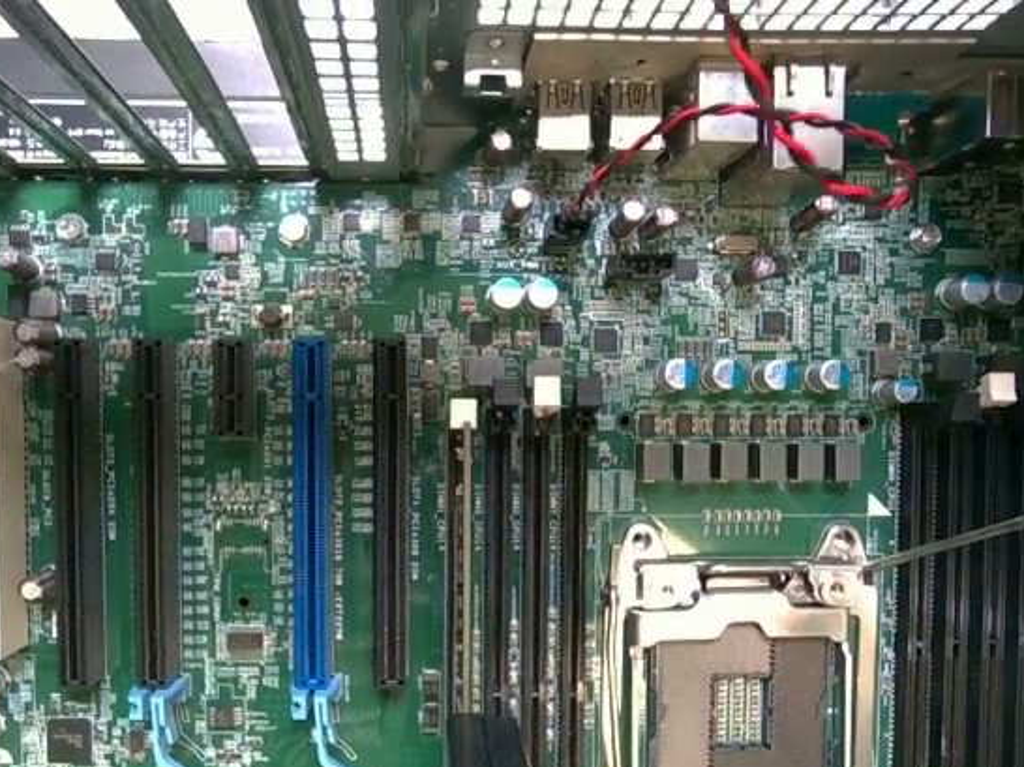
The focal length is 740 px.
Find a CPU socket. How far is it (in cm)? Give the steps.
Location: (752, 661)
Edge pixels: (629, 690), (874, 690)
Size in pixels = 874 - 629 = 245 px
Real size ≈ 7.0 cm
Depth = focal length * real size / size in pixels = 740 * 7.0 / 245 = 21.1 cm
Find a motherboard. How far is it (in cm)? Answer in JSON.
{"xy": [276, 477], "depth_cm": 19.8}
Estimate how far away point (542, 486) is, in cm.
19.6
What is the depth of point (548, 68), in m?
0.173
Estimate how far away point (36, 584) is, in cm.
18.6
